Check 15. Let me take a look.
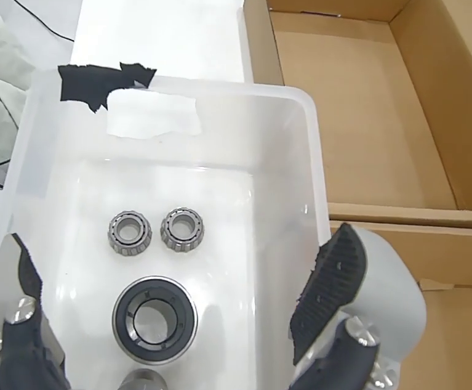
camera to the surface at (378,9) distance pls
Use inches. The surface at (378,9) sits about 16.6 inches away.
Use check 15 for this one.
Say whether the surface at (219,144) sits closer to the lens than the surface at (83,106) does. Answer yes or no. No
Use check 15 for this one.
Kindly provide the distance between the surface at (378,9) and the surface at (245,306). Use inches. They're about 16.3 inches apart.
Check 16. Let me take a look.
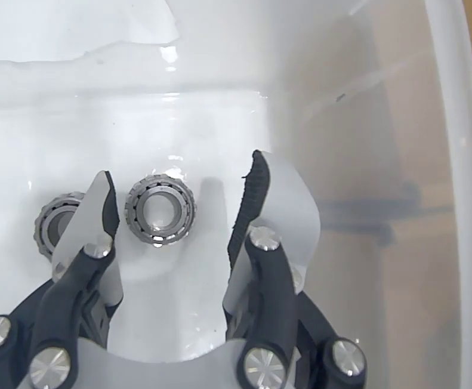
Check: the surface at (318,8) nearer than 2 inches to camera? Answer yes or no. No
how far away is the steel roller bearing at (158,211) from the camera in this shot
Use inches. I'd estimate 5.8 inches.
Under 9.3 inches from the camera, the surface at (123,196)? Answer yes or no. Yes
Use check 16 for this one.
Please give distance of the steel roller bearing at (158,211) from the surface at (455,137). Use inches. roughly 4.7 inches
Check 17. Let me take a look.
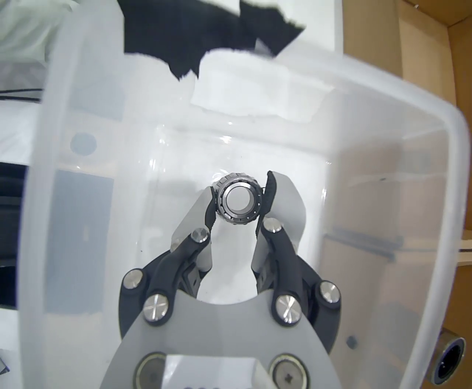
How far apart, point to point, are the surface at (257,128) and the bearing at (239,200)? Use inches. 2.8 inches
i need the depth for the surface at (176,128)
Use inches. Its depth is about 6.1 inches.
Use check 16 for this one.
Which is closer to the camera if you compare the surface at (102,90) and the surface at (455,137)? Going with the surface at (455,137).
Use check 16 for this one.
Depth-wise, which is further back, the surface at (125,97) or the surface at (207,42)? The surface at (125,97) is the more distant one.
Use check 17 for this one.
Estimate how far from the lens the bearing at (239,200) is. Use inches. The depth is 4.7 inches.
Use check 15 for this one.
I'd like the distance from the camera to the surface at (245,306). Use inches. Approximately 9.8 inches.
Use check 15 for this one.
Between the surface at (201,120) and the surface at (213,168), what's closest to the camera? The surface at (201,120) is the nearer one.
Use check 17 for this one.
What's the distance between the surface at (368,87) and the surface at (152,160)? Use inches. Looks like 6.0 inches.
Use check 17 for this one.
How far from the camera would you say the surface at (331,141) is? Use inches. Somewhere near 5.7 inches.
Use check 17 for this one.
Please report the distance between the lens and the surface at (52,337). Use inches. The depth is 5.5 inches.
